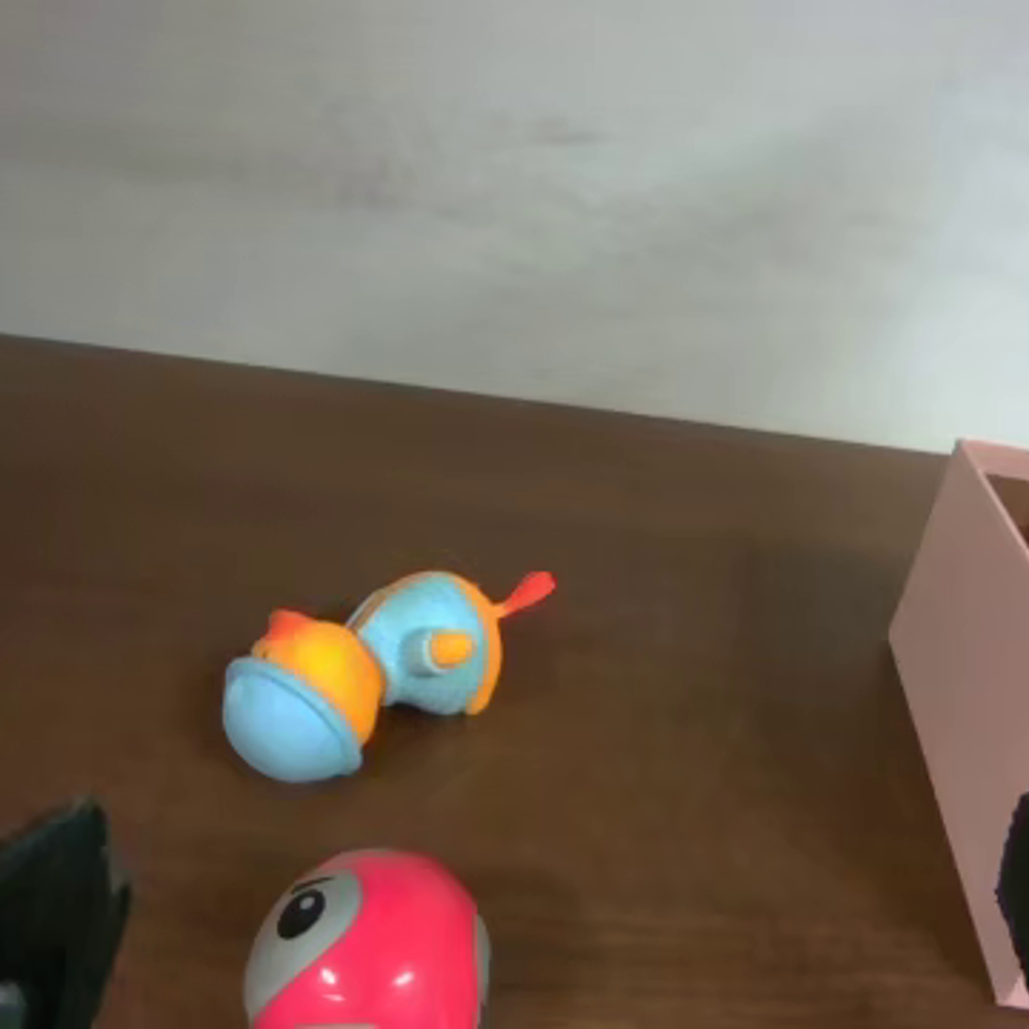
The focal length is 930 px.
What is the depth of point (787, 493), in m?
0.556
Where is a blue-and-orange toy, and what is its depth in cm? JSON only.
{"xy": [413, 655], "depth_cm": 33.0}
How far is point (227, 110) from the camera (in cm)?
55.7
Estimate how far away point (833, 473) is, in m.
0.587
